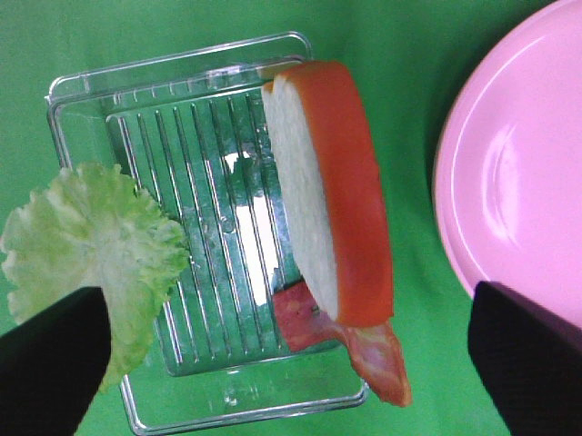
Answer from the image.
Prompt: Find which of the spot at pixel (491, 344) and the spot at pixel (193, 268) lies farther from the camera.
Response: The spot at pixel (193, 268)

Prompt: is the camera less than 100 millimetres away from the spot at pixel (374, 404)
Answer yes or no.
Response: No

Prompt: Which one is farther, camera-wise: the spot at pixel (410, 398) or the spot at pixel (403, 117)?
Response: The spot at pixel (403, 117)

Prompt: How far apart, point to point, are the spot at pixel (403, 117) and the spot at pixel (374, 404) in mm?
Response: 187 millimetres

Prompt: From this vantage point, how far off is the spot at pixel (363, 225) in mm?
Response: 137 millimetres

